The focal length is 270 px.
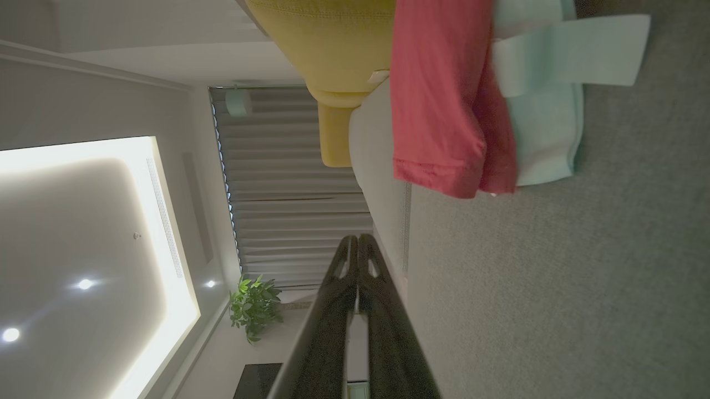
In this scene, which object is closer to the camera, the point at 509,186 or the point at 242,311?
the point at 509,186

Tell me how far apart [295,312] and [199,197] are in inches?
82.25

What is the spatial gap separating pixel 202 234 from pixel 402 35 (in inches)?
167.10

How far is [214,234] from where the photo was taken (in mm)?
4086

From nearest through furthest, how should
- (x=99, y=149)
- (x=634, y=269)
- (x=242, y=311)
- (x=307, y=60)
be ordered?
(x=634, y=269) < (x=307, y=60) < (x=99, y=149) < (x=242, y=311)

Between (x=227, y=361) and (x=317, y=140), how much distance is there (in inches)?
117.70

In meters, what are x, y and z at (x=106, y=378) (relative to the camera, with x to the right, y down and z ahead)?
(-2.167, 1.364, 2.261)

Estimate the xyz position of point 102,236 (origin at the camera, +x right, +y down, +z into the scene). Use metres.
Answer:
(-2.176, 0.133, 2.283)

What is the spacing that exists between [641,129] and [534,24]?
61 mm

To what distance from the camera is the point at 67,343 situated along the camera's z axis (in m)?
1.925

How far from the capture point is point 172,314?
10.498 ft

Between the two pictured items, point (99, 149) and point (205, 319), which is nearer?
point (99, 149)

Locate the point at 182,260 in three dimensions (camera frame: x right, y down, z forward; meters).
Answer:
(-2.073, 0.471, 3.246)

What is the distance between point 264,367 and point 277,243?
5.811 ft

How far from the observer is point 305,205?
4047 millimetres

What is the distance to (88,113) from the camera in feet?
6.675

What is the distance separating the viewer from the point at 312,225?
4.151m

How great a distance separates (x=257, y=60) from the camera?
6.911ft

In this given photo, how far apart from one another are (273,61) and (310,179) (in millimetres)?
1907

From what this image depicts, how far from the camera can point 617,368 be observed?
0.377 feet

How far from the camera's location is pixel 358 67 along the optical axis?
2.676 ft

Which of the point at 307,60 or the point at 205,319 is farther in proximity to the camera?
the point at 205,319

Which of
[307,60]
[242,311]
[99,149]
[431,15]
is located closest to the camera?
[431,15]
